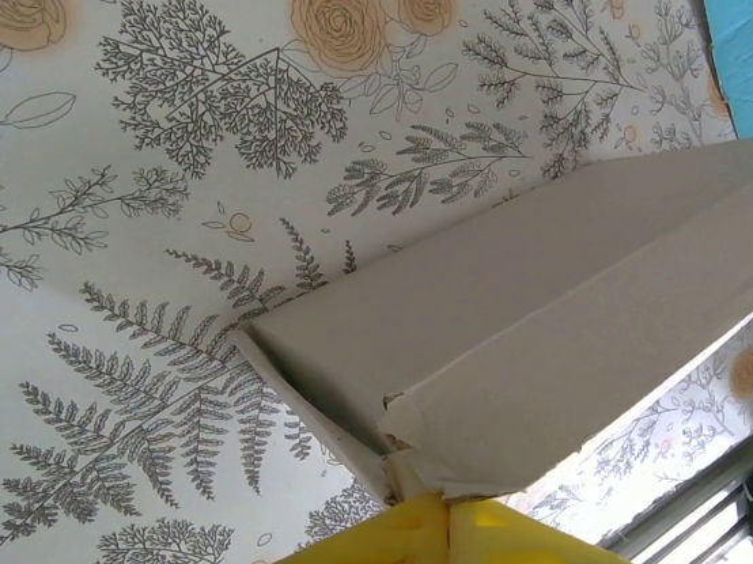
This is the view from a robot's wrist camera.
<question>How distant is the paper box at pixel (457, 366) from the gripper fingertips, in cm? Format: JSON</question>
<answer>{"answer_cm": 3.4}</answer>
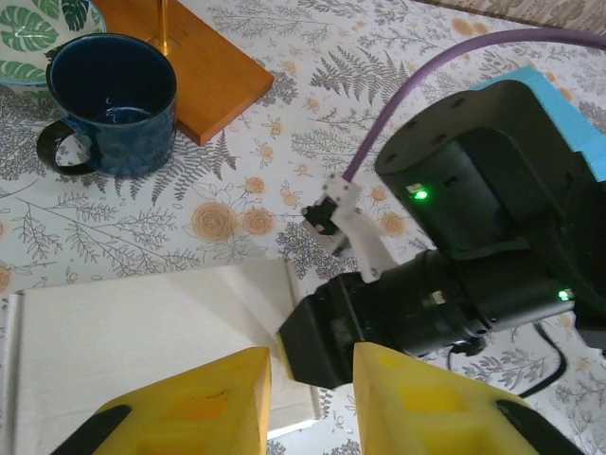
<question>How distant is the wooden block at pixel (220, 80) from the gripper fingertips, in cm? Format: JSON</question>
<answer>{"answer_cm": 36.5}</answer>
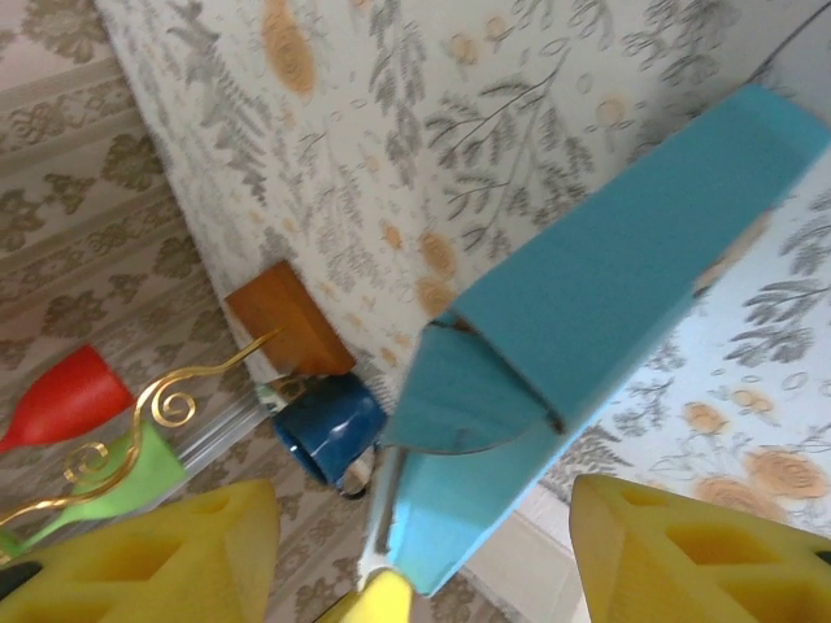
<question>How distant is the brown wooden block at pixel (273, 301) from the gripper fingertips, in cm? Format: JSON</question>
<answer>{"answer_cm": 43.6}</answer>
